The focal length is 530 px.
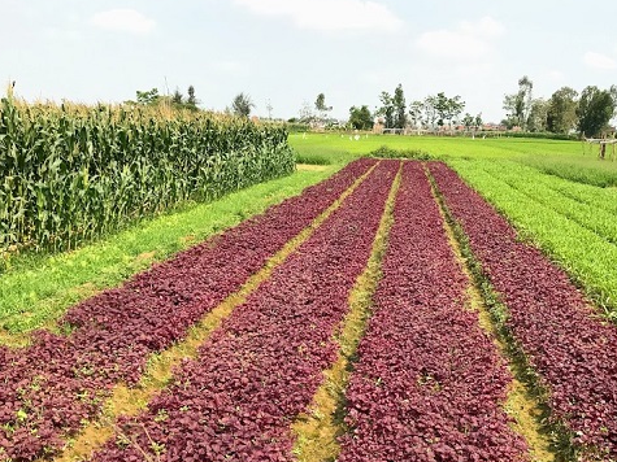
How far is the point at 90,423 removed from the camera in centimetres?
581

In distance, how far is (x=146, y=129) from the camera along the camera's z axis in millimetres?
18181

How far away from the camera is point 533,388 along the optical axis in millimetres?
6769

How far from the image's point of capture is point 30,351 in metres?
7.09

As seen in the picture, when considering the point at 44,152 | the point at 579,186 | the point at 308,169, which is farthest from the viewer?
the point at 308,169

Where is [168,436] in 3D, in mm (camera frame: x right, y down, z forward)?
(-1338, 1978, 5225)

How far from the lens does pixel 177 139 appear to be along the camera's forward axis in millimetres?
20099

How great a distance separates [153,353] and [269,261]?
558cm

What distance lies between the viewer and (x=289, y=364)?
22.2 feet

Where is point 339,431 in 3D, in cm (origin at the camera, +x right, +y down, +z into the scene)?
(35, 222, 587)

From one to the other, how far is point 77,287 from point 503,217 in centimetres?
1385

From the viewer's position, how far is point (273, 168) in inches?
1288

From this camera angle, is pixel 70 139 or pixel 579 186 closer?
pixel 70 139

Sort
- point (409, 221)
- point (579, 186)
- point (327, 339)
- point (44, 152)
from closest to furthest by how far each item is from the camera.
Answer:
point (327, 339) → point (44, 152) → point (409, 221) → point (579, 186)

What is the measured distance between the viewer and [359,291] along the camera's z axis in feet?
35.4

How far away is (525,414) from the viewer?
623 cm

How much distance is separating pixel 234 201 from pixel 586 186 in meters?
20.6

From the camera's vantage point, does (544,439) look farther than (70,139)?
No

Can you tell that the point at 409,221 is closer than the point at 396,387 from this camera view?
No

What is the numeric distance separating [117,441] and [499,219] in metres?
14.8

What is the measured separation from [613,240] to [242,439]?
13490 mm

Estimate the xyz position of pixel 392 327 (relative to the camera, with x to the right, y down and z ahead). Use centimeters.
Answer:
(131, 149, 812)

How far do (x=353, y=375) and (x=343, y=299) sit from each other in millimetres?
3022
